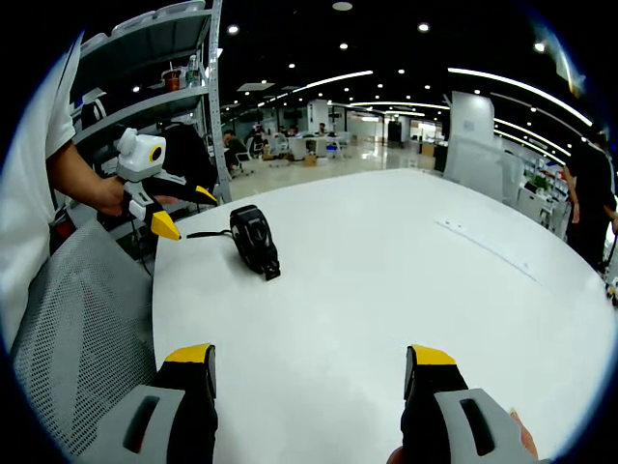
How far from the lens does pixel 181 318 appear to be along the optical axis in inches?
8.76

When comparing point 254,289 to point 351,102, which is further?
point 351,102

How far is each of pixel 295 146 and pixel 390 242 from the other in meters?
5.13

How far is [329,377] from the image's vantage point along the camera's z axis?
15.3 cm

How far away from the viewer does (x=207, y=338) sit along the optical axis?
0.20 m

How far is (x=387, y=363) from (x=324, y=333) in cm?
7.3

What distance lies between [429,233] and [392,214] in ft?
0.36

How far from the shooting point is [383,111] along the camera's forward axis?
4966 millimetres

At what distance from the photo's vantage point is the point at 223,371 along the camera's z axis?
159mm

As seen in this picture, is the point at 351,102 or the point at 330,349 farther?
the point at 351,102

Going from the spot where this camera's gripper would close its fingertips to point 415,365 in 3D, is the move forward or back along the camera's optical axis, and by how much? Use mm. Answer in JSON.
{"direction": "back", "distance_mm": 47}

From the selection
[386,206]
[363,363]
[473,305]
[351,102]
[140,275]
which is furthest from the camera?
[351,102]

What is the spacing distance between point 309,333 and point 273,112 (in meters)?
6.54

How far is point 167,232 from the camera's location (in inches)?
8.20

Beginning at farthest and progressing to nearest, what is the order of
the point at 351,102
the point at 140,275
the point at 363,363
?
the point at 351,102
the point at 140,275
the point at 363,363

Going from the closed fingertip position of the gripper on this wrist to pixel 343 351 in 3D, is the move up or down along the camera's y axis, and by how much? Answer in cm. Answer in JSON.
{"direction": "down", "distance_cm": 4.2}

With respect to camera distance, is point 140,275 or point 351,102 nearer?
point 140,275

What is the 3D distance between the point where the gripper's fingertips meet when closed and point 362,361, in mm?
75

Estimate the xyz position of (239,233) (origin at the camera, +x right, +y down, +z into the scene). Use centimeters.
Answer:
(-11.1, -1.7, 30.4)

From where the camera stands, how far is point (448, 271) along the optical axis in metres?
0.26

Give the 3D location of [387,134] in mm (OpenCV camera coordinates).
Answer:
(2246, -3238, 5140)

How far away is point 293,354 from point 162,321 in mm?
192

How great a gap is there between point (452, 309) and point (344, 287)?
0.476 ft

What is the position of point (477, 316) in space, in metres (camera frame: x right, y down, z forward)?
(0.203, 0.088, 0.178)

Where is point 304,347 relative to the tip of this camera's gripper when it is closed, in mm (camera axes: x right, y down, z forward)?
(-11, 41, 61)

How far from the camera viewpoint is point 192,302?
251mm

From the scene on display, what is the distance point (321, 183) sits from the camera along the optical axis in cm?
71.9
